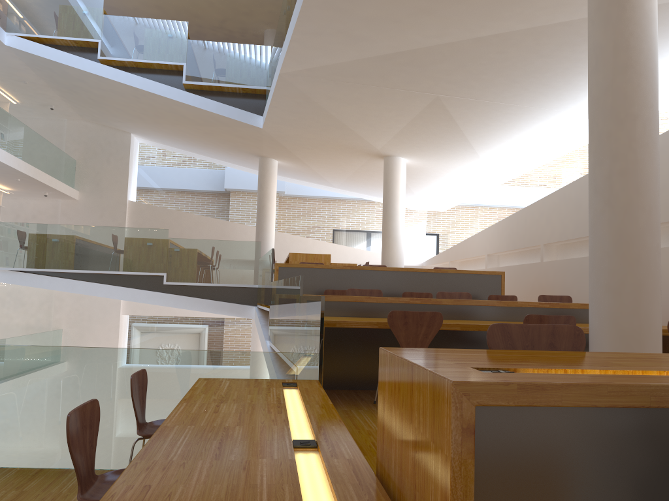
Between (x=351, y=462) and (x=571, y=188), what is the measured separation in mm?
6868

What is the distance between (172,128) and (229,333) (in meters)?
5.28

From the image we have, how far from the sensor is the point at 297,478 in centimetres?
171

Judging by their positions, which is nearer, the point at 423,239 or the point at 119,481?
the point at 119,481

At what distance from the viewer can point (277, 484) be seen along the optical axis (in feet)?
5.43

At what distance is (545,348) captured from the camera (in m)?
2.20

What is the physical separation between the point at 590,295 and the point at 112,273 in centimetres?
817

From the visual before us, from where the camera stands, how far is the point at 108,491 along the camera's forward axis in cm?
155

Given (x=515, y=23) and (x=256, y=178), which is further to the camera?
(x=256, y=178)

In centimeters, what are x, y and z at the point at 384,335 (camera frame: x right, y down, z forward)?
(42, 72, 490)

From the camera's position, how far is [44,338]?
41.7 feet

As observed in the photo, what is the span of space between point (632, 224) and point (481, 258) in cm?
803

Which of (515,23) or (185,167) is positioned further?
(185,167)

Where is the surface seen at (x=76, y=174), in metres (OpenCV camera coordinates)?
(-6.32, -1.86, 14.17)

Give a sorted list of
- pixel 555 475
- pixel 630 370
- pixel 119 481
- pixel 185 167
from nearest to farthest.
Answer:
pixel 555 475 → pixel 630 370 → pixel 119 481 → pixel 185 167

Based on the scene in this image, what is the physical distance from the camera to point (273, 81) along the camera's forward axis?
321 inches

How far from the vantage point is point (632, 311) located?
11.8 ft

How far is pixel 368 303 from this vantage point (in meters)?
4.96

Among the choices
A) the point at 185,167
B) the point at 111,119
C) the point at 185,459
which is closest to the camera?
the point at 185,459

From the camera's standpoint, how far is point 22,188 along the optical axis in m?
12.7

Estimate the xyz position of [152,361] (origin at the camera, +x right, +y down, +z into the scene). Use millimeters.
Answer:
(-1174, 715, 3739)

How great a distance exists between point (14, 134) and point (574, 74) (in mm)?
9638

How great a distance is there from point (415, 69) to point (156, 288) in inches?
239
